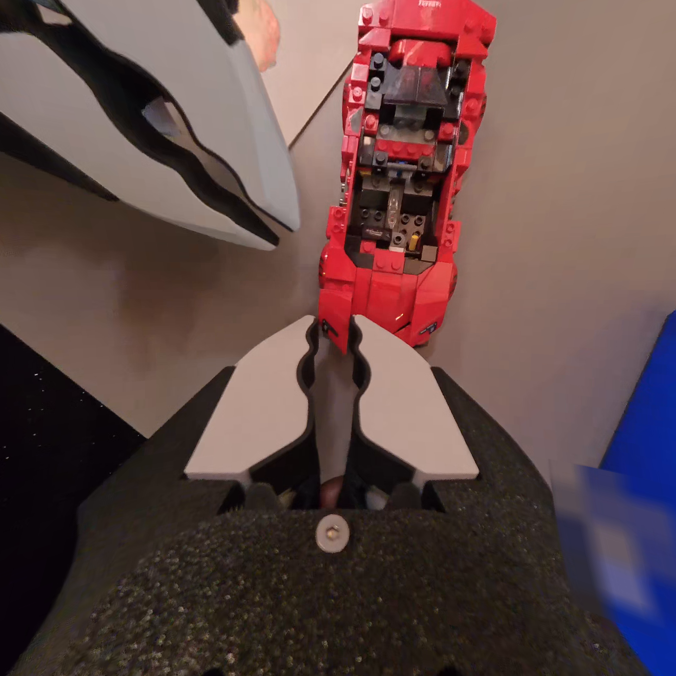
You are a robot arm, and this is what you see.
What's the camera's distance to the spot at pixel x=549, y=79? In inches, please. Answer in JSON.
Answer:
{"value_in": 6.4}
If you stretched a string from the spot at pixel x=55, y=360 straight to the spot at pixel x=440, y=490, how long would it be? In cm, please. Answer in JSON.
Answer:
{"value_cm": 24.3}
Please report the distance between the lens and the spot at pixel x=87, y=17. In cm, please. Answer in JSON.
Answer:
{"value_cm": 6.9}
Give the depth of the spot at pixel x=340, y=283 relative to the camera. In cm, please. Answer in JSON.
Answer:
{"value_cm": 15.0}
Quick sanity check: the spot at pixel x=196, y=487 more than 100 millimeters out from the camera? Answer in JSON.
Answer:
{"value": false}
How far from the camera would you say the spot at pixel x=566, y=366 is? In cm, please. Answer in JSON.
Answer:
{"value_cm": 17.1}
